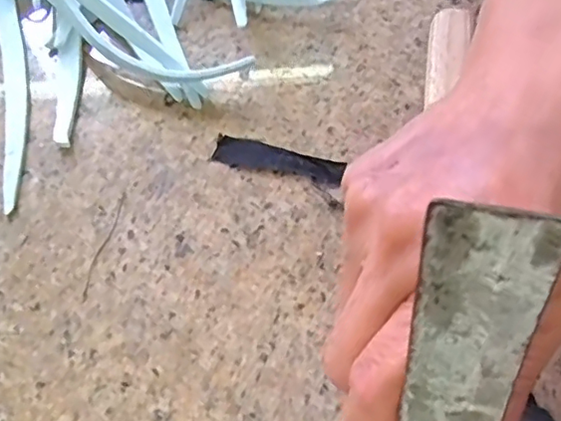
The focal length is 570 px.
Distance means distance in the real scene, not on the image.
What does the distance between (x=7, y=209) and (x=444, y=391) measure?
212 mm

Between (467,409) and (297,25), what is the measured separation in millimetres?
246

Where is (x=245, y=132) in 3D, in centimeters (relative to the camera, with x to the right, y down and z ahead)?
(-1.7, -3.8, 28.2)

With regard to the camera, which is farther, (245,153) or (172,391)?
(245,153)

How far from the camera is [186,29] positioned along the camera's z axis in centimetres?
31.1

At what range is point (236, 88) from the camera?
29.3 centimetres

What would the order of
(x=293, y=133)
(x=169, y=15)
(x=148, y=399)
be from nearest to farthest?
(x=148, y=399) < (x=293, y=133) < (x=169, y=15)

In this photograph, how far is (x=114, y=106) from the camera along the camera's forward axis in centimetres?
28.6

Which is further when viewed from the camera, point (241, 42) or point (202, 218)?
point (241, 42)

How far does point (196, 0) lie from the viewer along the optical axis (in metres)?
0.321

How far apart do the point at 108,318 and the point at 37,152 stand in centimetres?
9.2

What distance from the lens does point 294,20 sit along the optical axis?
318 millimetres

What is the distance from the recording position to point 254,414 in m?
0.221

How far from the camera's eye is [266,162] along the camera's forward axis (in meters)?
0.271

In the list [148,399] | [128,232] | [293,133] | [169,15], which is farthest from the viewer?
[169,15]

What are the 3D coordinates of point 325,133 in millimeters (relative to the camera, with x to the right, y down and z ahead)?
(22, -38, 282)

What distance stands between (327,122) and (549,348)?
17.0 centimetres

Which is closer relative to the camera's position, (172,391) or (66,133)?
(172,391)

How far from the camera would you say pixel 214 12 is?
31.7cm

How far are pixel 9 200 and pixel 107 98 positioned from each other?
69 mm

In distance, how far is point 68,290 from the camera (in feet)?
0.794

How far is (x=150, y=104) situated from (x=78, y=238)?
7.8 centimetres

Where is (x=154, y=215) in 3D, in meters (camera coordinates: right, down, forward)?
(-0.057, 0.002, 0.259)
